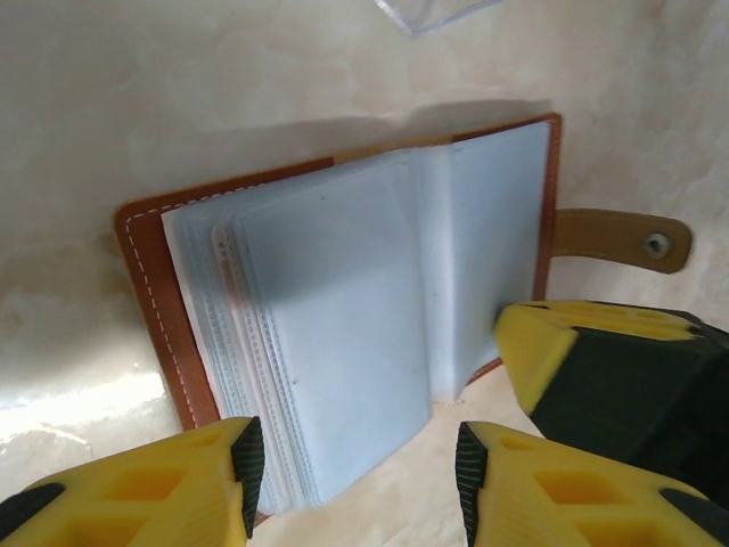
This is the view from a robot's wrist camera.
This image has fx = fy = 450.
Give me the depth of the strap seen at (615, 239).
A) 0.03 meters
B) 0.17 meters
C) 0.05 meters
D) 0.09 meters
B
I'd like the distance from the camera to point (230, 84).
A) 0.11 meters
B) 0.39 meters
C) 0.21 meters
A
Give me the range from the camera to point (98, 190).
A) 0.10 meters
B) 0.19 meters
A
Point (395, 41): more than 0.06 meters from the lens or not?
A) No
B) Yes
B
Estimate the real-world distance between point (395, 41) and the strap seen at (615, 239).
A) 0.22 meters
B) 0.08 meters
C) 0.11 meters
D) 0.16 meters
C
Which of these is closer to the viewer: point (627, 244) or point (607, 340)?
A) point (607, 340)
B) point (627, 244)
A
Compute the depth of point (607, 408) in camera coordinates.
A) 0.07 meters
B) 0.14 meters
B
